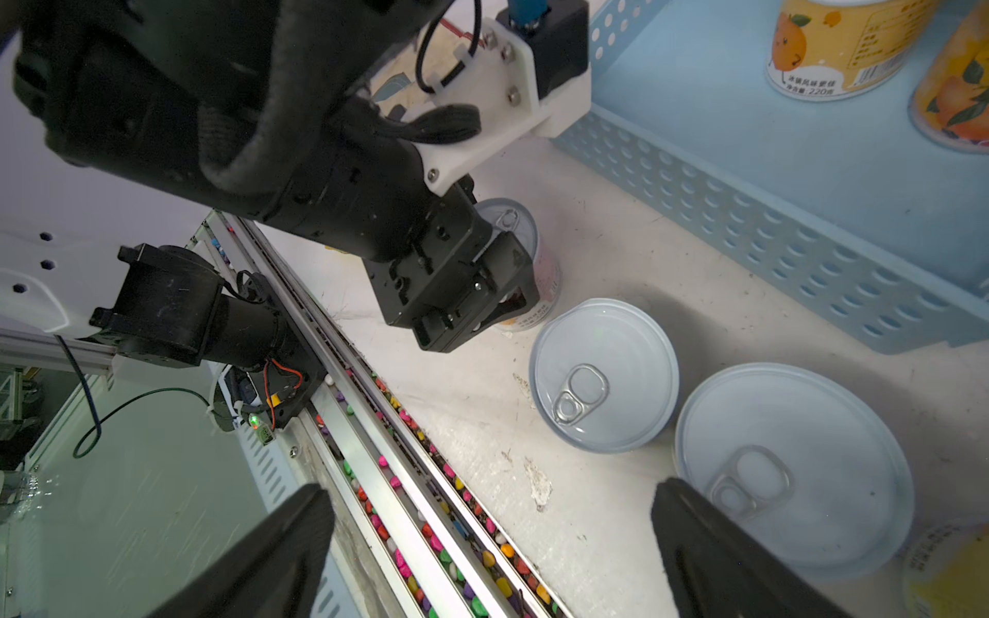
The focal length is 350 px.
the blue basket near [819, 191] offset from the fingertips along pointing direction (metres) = 0.16
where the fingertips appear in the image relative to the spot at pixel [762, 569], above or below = above
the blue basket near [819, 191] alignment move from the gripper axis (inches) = right by 8, up by 2
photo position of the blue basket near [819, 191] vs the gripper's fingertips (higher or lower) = higher
